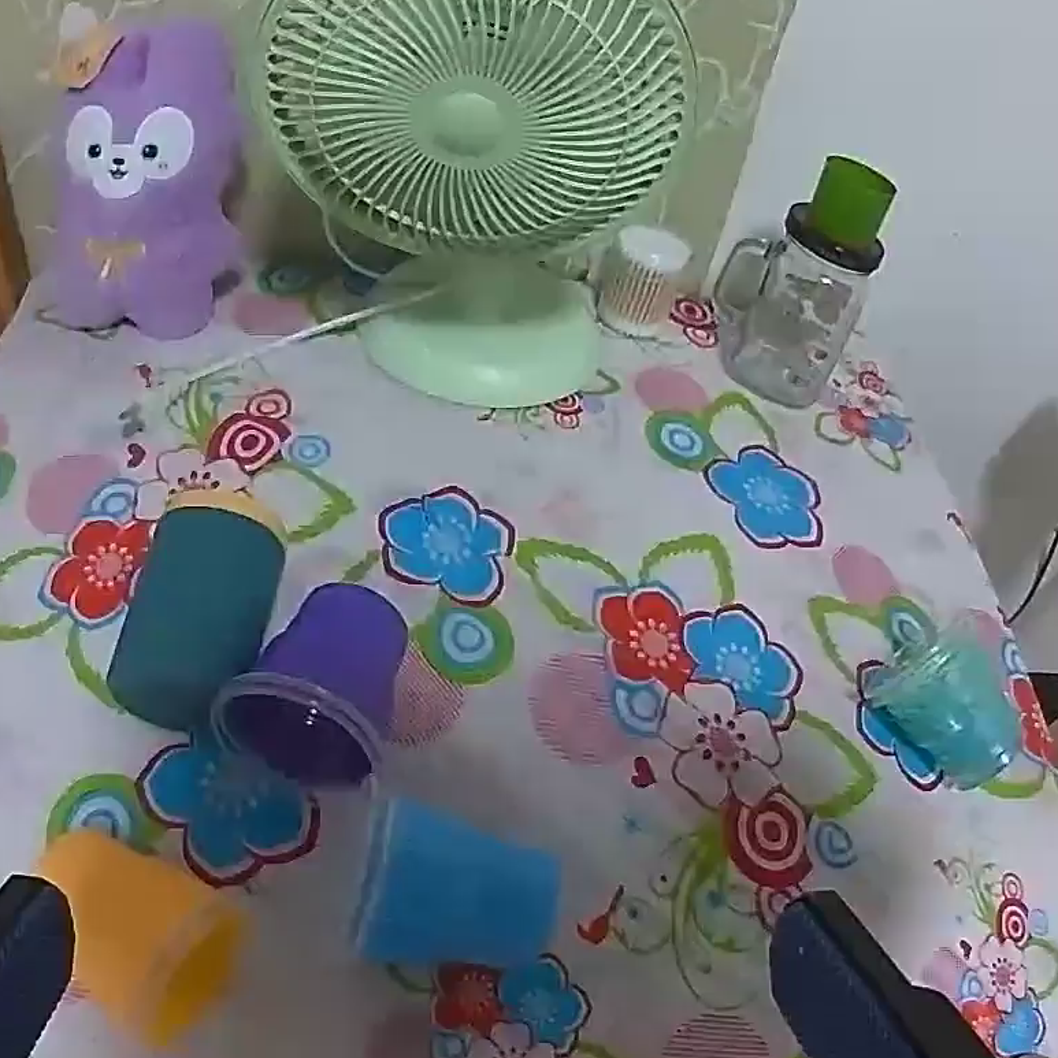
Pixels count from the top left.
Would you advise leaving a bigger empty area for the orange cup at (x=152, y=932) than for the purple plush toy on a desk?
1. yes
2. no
2.
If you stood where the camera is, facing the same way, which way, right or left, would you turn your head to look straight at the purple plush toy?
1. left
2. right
1.
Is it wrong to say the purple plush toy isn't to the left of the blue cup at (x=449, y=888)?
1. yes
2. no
1.
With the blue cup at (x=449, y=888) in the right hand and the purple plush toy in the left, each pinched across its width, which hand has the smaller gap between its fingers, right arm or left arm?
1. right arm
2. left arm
1.
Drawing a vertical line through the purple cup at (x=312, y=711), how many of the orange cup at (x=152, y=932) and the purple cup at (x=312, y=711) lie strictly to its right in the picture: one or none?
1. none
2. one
1.
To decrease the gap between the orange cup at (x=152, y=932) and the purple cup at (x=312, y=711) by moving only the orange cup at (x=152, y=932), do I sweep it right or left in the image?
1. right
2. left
1.
